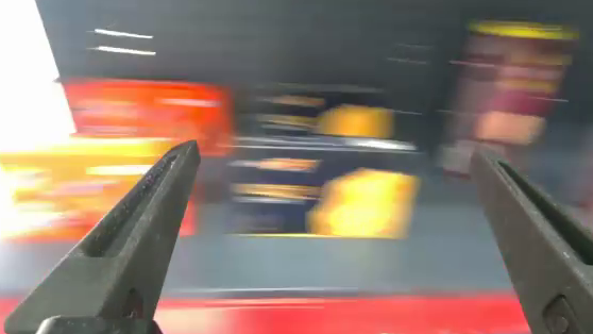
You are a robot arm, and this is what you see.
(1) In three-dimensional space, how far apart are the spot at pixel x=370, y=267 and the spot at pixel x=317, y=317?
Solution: 3 inches
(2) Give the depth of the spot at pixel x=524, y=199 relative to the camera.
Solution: 4 inches
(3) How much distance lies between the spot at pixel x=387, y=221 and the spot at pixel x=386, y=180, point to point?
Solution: 2 inches
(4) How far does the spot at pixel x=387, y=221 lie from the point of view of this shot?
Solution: 14 inches
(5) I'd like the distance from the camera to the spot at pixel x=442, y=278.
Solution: 13 inches
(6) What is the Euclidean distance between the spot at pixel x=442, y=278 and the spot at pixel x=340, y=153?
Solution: 6 inches
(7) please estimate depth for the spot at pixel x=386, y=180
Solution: 13 inches
